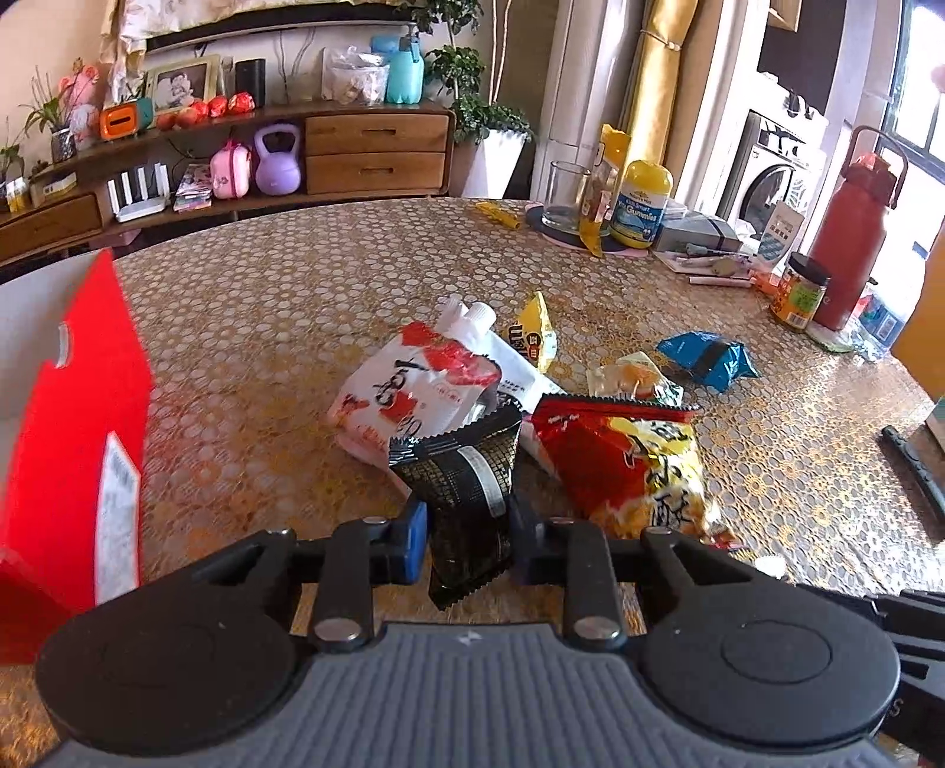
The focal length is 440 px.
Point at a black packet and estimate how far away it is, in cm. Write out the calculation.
Location: (460, 470)
Edge pixels: (453, 432), (497, 575)
Size in pixels = √((497 - 453)² + (575 - 432)²) = 150 px
Physical size ≈ 5.1 cm
Depth = focal length × physical size / size in pixels = 440 × 5.1 / 150 = 15.0 cm
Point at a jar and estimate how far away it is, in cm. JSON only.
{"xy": [805, 281], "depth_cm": 39.9}
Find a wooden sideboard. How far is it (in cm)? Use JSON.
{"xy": [388, 150], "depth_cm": 136.6}
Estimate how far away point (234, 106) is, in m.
1.18
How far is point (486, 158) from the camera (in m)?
1.47
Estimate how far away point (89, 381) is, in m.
0.16
